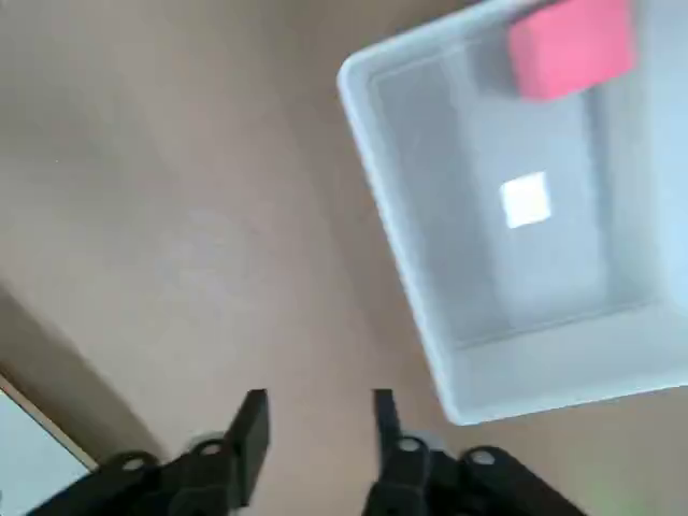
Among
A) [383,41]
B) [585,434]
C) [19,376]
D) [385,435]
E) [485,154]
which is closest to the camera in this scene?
[385,435]

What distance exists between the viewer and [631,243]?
399 mm

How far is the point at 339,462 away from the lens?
554 mm

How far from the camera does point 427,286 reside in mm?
440

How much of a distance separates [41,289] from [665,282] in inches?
26.17

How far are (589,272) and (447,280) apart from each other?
14.0cm

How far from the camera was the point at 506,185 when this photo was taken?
1.280 feet

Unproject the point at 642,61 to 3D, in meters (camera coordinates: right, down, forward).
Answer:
(0.231, -0.154, 0.321)

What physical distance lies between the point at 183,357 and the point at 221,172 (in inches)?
9.51

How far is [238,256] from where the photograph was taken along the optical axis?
0.45 m

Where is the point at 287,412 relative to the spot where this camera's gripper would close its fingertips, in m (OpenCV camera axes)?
(-0.065, 0.140, 0.373)

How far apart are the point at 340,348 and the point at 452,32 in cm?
33.5

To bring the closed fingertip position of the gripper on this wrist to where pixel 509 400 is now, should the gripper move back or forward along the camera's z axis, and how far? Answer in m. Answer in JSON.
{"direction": "forward", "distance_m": 0.226}

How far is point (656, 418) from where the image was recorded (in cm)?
47.4

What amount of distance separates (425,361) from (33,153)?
1.559 feet

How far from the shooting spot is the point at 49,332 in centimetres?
51.9

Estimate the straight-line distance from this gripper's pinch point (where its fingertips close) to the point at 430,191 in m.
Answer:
0.29

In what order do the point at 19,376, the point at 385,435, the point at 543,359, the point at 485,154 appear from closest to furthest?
1. the point at 385,435
2. the point at 485,154
3. the point at 543,359
4. the point at 19,376

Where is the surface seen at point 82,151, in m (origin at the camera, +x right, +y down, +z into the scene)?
(-0.268, -0.111, 0.421)

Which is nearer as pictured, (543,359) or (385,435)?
(385,435)

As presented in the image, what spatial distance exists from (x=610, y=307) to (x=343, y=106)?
33.8cm

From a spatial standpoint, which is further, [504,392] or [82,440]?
[82,440]

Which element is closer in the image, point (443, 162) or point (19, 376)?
point (443, 162)

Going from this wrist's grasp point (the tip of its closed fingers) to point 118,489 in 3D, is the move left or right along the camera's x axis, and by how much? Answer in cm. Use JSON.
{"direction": "left", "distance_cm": 4.3}

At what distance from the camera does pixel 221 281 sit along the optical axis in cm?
46.4

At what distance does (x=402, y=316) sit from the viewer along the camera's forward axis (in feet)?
1.50

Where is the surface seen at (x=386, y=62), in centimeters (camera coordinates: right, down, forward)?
(3.1, -15.0, 31.5)
